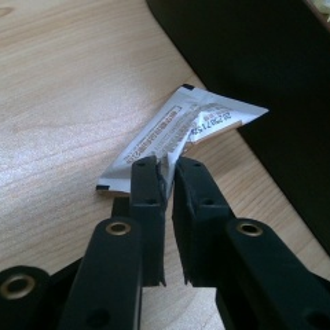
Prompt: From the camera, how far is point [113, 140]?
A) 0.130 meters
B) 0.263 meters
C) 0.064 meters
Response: A

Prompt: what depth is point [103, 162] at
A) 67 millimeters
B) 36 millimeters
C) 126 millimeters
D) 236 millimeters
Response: C

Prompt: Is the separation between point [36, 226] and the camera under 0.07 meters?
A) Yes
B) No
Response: B

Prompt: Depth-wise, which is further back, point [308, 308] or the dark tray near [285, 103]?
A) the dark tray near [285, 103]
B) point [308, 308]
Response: A

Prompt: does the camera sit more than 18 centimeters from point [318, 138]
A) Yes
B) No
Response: B

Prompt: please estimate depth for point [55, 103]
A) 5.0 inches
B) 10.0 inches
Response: A

